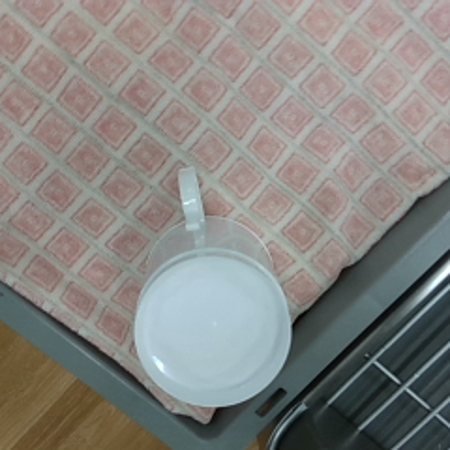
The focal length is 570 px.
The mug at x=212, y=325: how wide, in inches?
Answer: 2.4 inches.
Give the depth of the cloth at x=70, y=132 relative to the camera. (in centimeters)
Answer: 29.6 centimeters.
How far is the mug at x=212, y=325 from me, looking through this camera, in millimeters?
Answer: 244 millimeters.
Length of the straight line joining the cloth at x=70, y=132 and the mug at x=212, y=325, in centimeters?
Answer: 12.8 centimeters.
